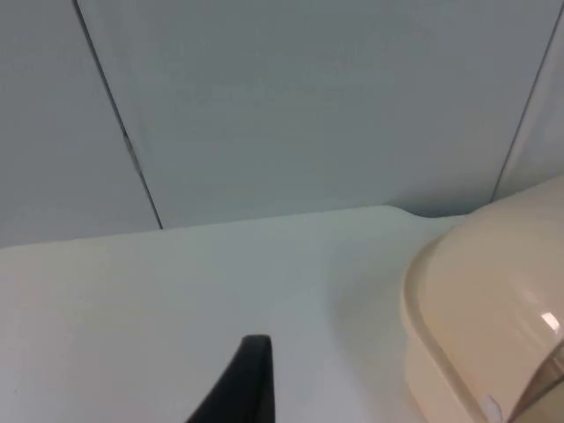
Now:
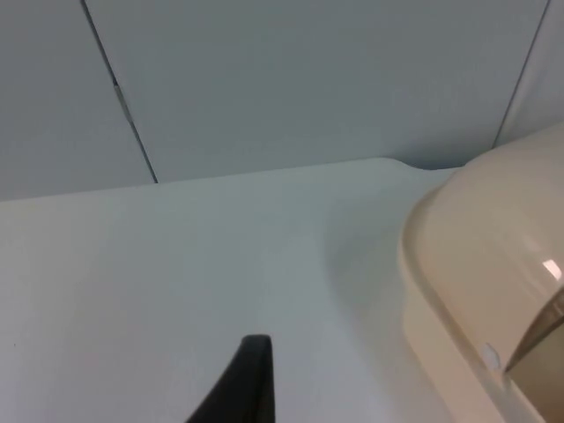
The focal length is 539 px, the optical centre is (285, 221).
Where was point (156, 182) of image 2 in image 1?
[161, 228]
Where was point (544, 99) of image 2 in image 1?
[541, 149]
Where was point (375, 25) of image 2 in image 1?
[375, 80]
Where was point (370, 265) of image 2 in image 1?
[373, 312]
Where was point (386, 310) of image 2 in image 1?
[389, 359]
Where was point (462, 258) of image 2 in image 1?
[463, 309]
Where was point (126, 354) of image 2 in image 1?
[128, 402]
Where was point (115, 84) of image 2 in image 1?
[124, 135]
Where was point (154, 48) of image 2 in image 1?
[163, 101]
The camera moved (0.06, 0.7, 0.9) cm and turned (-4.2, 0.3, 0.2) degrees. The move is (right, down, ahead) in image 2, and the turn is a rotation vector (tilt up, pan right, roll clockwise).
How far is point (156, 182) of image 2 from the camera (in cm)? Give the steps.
Match in image 1: (161, 228)
Lens distortion: small
Without the rotation = (161, 228) rotated by (4.2, -0.3, -0.2) degrees = (158, 189)
Disparity in y = 189 - 182 = 7 px, too small to triangulate
Depth by eye ≈ 62.3 cm
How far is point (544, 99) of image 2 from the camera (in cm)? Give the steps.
Match in image 1: (541, 149)
Lens distortion: small
Without the rotation = (541, 149) rotated by (4.2, -0.3, -0.2) degrees = (540, 108)
Disparity in y = 108 - 99 = 9 px, too small to triangulate
Depth by eye ≈ 58.2 cm
